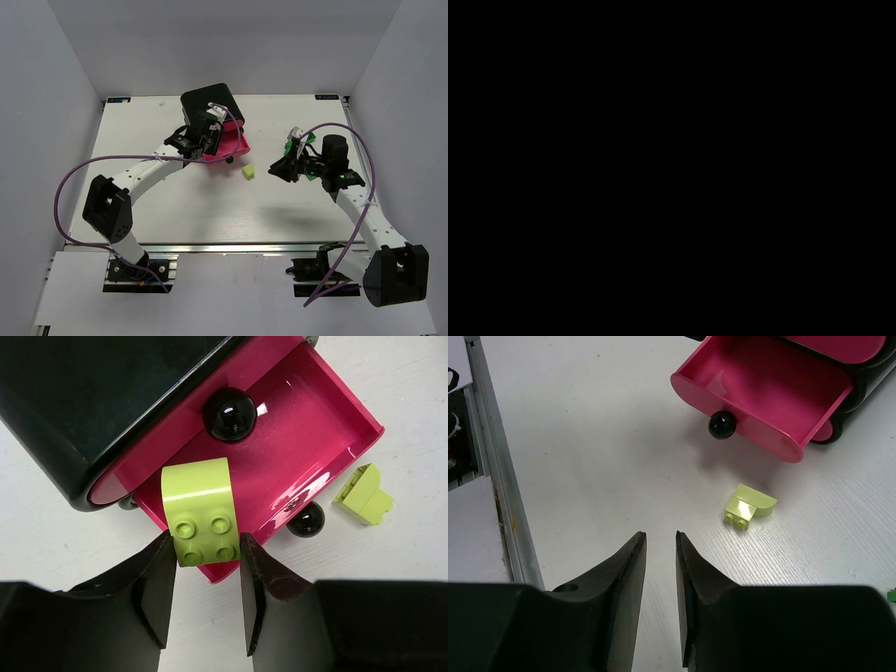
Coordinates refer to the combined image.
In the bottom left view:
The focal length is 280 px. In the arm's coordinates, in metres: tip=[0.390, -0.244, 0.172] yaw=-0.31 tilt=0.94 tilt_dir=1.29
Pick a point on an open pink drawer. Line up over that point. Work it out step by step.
Open pink drawer: at (329, 413)
Going straight down, the gripper lands at: (208, 537)
Gap right in the image ≈ 0.092 m
Gap up in the image ≈ 0.097 m
Image right, in the arm's axes = (cos(yaw), sin(yaw)) = (cos(-0.31), sin(-0.31)) = (0.952, -0.305)
Image up, in the arm's axes = (-sin(yaw), cos(yaw)) = (0.305, 0.952)
Move = gap right × image right + gap up × image up = 0.092 × (0.952, -0.305) + 0.097 × (0.305, 0.952) = (0.117, 0.064) m
Target = tip + move = (0.390, -0.244) + (0.117, 0.064) = (0.507, -0.180) m
Distance to move = √(0.117² + 0.064²) = 0.133 m
Already lined up (within 0.02 m)? 0.133 ≥ 0.02, so no
